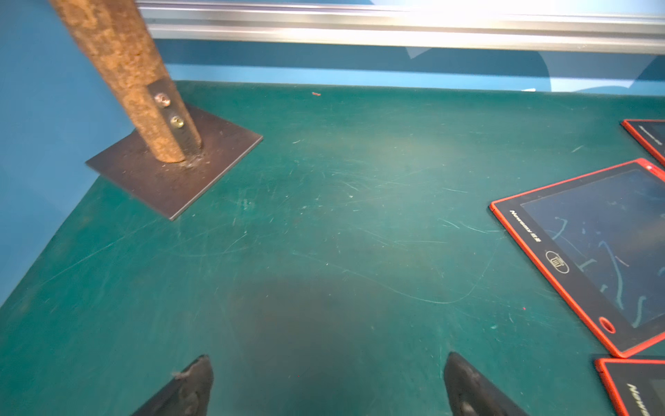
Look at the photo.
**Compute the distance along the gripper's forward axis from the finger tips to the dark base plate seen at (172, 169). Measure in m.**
0.190

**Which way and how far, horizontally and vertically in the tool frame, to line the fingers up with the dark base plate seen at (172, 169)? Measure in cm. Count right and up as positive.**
(-17.1, 2.2)

